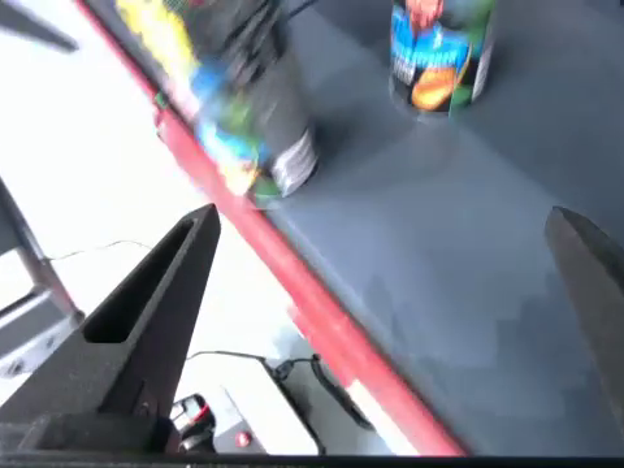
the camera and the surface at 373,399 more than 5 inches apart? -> yes
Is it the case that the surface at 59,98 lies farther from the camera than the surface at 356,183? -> yes
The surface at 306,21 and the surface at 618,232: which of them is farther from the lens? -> surface at 306,21
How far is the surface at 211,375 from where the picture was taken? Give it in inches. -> 41.7
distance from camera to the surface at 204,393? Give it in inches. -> 40.9
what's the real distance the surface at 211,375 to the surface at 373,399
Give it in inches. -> 35.5
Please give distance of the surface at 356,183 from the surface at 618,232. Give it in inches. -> 6.2
